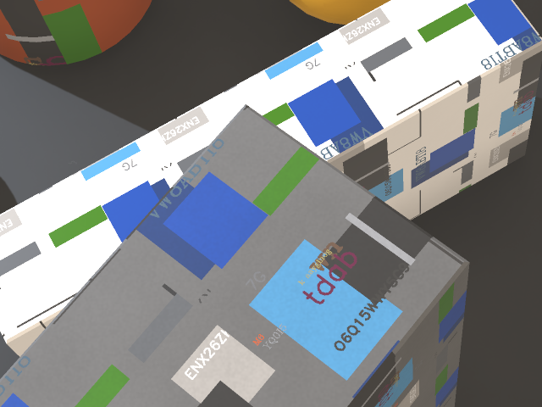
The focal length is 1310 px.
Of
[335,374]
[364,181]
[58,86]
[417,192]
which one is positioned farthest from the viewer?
[58,86]

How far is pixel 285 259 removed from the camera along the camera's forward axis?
0.266m

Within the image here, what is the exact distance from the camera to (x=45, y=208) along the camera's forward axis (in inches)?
15.89

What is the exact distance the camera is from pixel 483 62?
407 mm

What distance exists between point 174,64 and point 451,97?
0.147 m

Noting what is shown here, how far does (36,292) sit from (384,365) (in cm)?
16.6

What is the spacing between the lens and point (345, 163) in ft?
1.334

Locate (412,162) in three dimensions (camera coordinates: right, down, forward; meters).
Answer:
(0.047, -0.014, 0.435)

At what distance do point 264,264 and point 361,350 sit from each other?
27mm

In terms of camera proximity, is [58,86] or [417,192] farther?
[58,86]

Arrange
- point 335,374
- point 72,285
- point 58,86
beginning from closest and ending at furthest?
point 335,374
point 72,285
point 58,86

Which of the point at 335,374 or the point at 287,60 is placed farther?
the point at 287,60

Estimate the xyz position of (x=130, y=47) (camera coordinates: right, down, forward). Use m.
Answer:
(-0.056, -0.063, 0.523)

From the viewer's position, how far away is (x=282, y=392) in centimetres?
25.5

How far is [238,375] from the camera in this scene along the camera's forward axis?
25.8 centimetres

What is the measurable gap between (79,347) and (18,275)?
13.8 centimetres

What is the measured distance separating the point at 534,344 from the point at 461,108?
9.5cm

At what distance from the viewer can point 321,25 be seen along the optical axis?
1.698 ft

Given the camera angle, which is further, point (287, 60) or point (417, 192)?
point (417, 192)

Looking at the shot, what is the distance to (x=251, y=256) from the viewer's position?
0.876 ft

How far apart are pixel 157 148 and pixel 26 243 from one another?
5.0cm

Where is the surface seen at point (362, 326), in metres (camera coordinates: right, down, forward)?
(0.018, 0.024, 0.259)

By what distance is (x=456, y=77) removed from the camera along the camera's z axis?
406 millimetres
